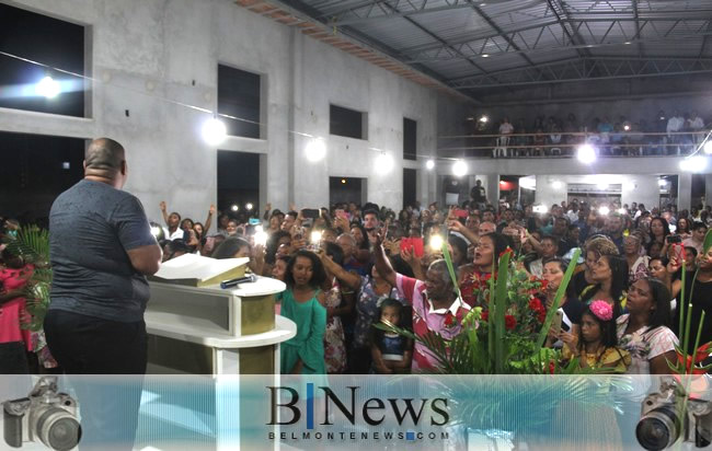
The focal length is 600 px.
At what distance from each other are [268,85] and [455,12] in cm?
416

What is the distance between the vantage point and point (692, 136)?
672 inches

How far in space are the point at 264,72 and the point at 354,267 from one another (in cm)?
692

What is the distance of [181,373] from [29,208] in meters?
8.31

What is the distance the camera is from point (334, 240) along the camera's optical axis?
5.86 metres

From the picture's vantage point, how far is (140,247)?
2.33 meters

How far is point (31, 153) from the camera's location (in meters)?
10.2

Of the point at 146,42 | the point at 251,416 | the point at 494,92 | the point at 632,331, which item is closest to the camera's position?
the point at 251,416

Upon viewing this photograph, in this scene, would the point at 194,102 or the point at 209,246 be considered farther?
the point at 194,102

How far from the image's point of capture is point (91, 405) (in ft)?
7.84

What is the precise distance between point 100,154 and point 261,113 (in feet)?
30.9

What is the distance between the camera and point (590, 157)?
1636cm

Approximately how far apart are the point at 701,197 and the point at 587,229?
1202 centimetres

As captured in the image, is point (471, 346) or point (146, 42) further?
point (146, 42)

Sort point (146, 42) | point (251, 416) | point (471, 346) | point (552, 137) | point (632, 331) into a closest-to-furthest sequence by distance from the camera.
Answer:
point (471, 346), point (251, 416), point (632, 331), point (146, 42), point (552, 137)

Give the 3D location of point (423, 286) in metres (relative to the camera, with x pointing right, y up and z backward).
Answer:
(0.43, -0.39, -3.86)

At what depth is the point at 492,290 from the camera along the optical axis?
184 cm

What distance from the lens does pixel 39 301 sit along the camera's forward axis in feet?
12.2

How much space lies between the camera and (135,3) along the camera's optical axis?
8.72 metres

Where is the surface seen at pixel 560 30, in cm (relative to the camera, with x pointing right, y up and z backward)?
(507, 485, -1492)

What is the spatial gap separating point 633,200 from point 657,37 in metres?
7.96

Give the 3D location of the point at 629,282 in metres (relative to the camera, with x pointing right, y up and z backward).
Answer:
(2.08, -0.44, -4.58)

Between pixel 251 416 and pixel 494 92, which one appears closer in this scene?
pixel 251 416
